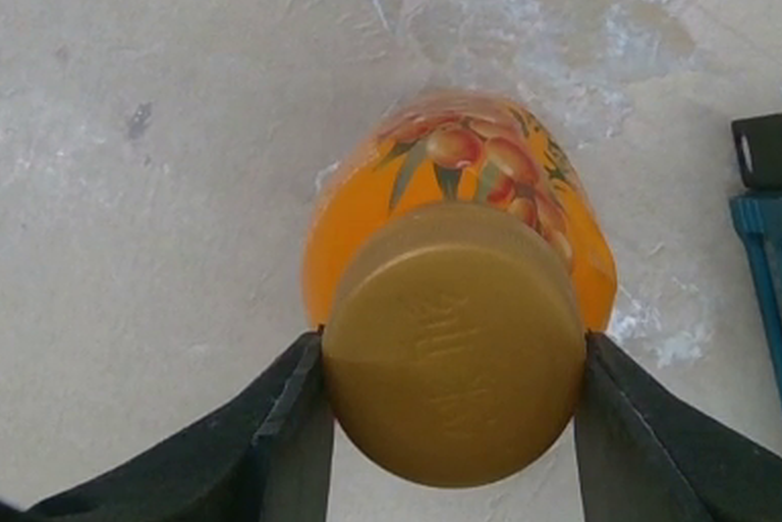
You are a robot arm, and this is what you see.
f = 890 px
<question>please estimate depth for the cap near (451, 337)
Answer in a sentence.</question>
<answer>The camera is separated from the cap near (451, 337) by 12.2 centimetres.</answer>
<question>please estimate depth for the small squat orange bottle near (457, 251)
Answer in a sentence.</question>
<answer>The camera is separated from the small squat orange bottle near (457, 251) by 12.1 centimetres.</answer>
<question>Quick check: how far is the cap near (451, 337) from the small squat orange bottle near (457, 251)? Answer in a sentence.</question>
<answer>The distance of the cap near (451, 337) from the small squat orange bottle near (457, 251) is about 1.2 centimetres.</answer>
<question>Set the gripper width for the cap near (451, 337): how wide is it? Answer in a sentence.</question>
<answer>To fit around the cap near (451, 337), the fingers should spread 3.6 centimetres.</answer>
